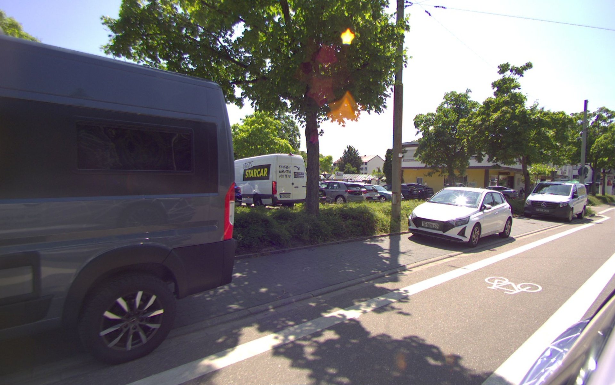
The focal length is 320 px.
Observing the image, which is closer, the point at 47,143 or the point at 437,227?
the point at 47,143

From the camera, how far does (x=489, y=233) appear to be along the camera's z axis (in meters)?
8.78

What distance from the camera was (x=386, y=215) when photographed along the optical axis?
9.72m

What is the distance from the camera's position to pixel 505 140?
2101 cm

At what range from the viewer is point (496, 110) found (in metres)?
20.0

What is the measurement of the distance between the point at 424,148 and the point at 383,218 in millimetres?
19440

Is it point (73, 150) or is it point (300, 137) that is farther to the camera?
point (300, 137)

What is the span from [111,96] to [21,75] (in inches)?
21.4

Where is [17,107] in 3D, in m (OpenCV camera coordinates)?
(-1.97, -0.54, 2.19)

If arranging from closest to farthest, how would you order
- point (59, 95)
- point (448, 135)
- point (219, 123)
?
1. point (59, 95)
2. point (219, 123)
3. point (448, 135)

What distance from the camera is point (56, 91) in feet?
7.65

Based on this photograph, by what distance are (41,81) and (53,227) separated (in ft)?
3.33

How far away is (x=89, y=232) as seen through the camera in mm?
2451

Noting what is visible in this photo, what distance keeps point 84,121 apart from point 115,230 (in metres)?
0.84

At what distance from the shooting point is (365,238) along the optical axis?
8280 millimetres

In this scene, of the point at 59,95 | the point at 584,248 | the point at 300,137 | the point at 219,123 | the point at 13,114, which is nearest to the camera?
the point at 13,114

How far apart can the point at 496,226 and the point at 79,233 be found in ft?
32.3

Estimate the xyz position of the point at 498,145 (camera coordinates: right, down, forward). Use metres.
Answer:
(12.83, -2.71, 20.90)

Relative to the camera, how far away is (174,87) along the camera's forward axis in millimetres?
2941

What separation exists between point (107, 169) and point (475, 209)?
840 cm

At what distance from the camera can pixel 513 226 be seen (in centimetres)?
1220

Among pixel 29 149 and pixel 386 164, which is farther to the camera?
pixel 386 164

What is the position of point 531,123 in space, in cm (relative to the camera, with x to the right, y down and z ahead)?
(1326, -364, 1846)
